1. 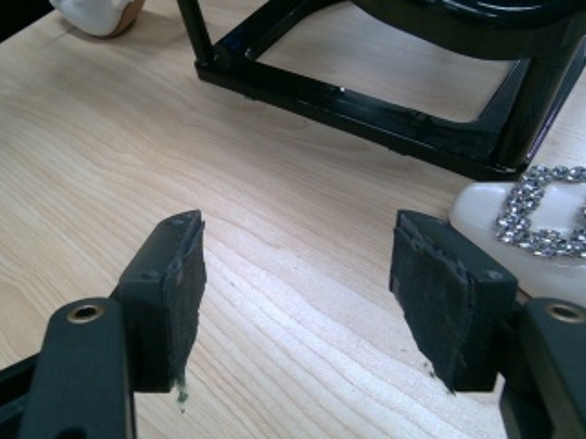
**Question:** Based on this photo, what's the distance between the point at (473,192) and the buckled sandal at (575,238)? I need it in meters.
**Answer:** 0.049 m

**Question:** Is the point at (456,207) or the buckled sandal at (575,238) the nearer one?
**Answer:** the buckled sandal at (575,238)

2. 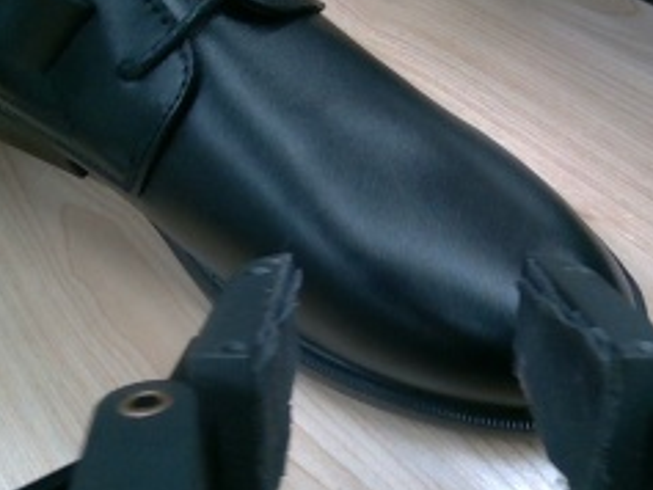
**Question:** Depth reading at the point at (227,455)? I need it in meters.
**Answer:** 0.072 m

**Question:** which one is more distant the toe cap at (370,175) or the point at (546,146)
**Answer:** the point at (546,146)

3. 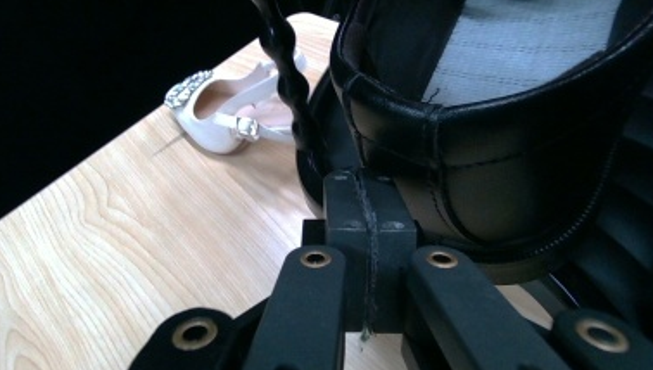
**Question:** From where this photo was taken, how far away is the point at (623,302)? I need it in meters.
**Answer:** 0.125 m

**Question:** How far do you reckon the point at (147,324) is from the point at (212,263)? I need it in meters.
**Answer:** 0.065 m

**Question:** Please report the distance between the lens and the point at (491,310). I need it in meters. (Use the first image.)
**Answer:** 0.073 m

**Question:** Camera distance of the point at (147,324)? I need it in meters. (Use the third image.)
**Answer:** 0.289 m

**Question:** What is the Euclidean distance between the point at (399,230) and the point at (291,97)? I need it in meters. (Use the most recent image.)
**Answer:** 0.123 m

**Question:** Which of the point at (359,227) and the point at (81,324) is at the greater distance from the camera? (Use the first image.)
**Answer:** the point at (359,227)

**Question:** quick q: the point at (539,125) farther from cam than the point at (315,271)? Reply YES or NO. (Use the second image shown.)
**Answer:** YES

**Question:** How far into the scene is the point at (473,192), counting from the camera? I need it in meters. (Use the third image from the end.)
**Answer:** 0.204 m

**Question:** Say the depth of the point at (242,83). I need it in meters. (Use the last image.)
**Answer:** 0.384 m

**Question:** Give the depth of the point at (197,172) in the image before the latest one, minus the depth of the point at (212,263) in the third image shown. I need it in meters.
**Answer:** -0.141 m

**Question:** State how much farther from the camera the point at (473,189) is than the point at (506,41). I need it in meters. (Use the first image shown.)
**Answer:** 0.039 m

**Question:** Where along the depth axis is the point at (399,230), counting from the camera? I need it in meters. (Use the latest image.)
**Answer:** 0.082 m

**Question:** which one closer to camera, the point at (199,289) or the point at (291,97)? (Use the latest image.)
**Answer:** the point at (291,97)

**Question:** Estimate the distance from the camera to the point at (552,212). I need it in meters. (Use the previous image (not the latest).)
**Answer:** 0.160 m

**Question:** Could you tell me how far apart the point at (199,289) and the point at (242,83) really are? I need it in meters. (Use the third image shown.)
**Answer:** 0.206 m

